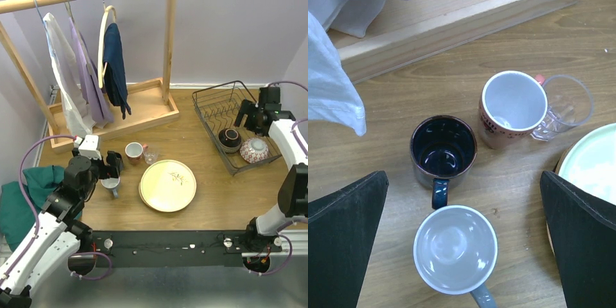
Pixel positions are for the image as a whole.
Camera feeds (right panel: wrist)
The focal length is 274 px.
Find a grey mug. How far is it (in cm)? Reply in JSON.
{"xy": [456, 249], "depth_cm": 29.1}
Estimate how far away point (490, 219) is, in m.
0.319
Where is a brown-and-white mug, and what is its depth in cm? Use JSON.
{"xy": [513, 107], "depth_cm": 33.0}
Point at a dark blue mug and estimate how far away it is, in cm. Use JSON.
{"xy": [443, 149], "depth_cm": 32.1}
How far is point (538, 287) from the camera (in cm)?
30.2
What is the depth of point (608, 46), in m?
0.439
